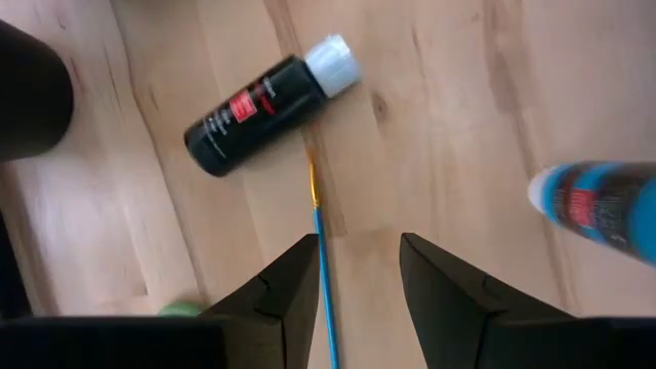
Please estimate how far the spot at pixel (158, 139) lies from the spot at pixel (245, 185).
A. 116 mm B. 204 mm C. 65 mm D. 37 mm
C
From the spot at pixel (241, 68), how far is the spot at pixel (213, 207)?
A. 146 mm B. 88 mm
B
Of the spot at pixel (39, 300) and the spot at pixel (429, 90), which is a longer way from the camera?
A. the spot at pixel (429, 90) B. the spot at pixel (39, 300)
B
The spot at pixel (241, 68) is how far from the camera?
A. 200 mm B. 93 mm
A
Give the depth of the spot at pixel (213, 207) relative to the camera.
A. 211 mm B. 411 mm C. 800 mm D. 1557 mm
A
